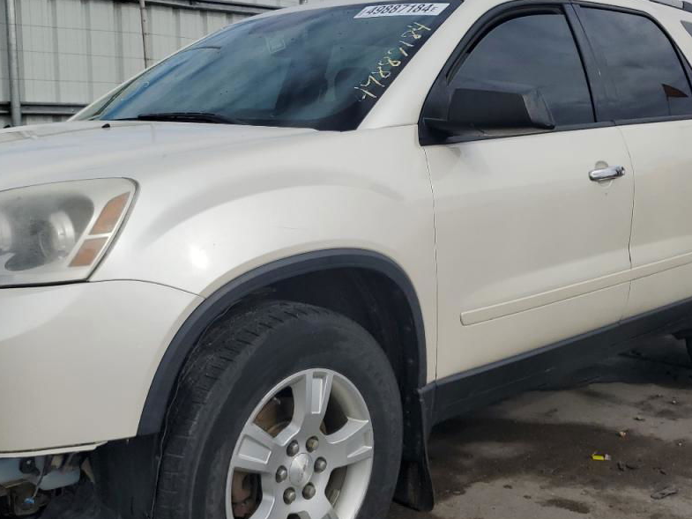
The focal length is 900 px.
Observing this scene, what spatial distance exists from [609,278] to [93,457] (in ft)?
7.00

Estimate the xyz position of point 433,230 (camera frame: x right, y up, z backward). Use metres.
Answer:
(0.26, 0.09, -2.74)

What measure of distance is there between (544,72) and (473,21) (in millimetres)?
437

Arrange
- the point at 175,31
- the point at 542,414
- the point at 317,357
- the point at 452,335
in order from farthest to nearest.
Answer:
the point at 175,31 > the point at 542,414 > the point at 452,335 > the point at 317,357

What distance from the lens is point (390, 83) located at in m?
2.81

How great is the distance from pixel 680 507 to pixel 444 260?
136cm

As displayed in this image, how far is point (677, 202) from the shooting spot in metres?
3.86

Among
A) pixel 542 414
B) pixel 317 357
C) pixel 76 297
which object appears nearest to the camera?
pixel 76 297

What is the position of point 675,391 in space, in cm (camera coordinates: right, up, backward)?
(170, -68, -480)

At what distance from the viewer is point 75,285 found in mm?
1954

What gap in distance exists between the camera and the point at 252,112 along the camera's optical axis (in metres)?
2.96

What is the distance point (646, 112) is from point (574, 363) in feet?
3.65

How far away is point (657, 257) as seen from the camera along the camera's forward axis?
149 inches

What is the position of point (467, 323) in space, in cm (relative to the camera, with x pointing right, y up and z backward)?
(39, -21, -292)

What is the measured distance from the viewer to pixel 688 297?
411cm

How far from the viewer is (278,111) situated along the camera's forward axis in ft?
9.53

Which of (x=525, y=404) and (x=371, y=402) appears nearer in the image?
(x=371, y=402)

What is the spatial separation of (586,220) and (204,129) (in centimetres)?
144

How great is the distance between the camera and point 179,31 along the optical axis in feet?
32.3

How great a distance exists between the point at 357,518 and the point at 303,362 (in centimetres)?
55

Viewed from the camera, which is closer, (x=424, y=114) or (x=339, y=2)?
(x=424, y=114)

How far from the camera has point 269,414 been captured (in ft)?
8.05

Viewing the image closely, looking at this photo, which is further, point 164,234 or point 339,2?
point 339,2
